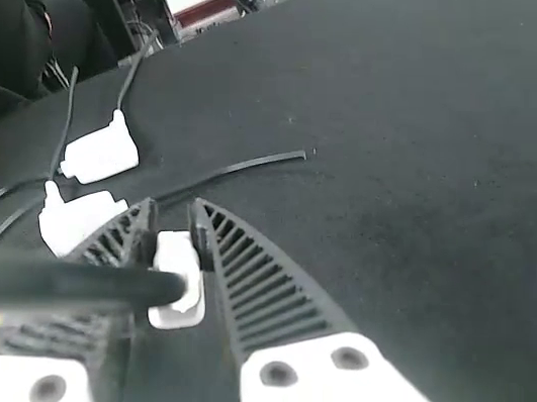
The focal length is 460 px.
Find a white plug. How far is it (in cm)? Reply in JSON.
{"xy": [106, 152], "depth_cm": 33.9}
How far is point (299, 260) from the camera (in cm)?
26.1
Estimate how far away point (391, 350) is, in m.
0.217
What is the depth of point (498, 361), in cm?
20.2
